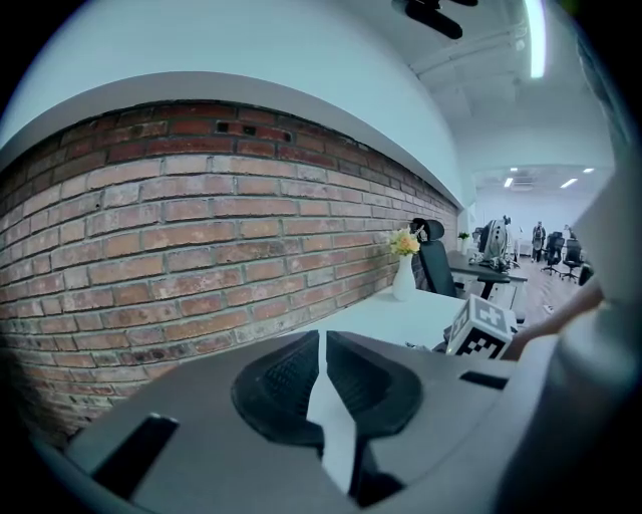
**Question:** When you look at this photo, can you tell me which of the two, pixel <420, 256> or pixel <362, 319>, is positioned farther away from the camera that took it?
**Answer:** Pixel <420, 256>.

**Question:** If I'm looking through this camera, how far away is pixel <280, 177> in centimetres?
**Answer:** 40.7 cm.

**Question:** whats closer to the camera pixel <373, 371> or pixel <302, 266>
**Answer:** Pixel <373, 371>.

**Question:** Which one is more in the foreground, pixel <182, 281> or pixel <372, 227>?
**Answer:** Pixel <182, 281>.

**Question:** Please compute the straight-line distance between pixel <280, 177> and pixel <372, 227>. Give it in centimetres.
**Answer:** 44.5 cm.

